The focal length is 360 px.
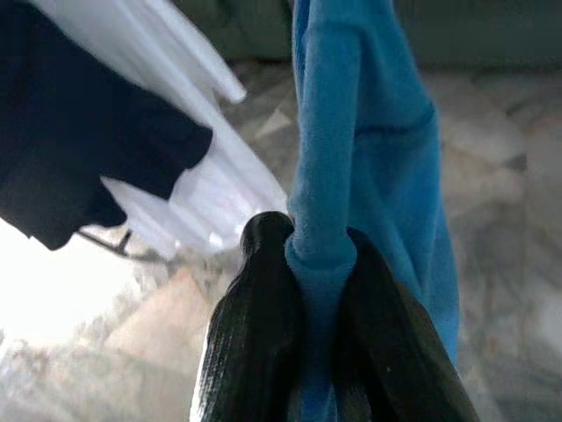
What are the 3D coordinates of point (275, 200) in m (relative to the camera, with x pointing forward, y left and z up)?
(0.874, 0.020, 0.023)

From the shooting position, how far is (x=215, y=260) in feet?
3.174

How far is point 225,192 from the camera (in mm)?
804

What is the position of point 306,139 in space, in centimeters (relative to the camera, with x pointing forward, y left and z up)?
(6.5, -0.4, 1.3)

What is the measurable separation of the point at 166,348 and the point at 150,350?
0.166 ft

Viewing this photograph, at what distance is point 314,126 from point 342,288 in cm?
3.0

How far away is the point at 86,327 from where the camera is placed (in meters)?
1.040

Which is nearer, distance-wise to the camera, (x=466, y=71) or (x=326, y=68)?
(x=326, y=68)

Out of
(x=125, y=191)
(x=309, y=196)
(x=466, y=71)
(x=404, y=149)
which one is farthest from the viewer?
(x=466, y=71)

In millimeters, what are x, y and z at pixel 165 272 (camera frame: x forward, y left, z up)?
(1020, 339, -180)

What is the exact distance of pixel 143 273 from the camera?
105.3 cm

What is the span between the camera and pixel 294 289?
0.064 metres

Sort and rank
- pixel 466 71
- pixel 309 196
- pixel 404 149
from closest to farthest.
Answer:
pixel 309 196 < pixel 404 149 < pixel 466 71

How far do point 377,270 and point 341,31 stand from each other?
0.045m

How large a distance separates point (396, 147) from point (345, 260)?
5.9cm

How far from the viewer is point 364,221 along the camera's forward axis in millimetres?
111

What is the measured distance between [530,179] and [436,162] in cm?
84.0

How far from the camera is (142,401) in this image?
85.1cm

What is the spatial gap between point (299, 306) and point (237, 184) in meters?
0.749

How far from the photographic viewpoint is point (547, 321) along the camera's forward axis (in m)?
0.630

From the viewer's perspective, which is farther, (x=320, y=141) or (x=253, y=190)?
(x=253, y=190)

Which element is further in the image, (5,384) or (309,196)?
(5,384)

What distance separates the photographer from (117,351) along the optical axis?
95.3 cm
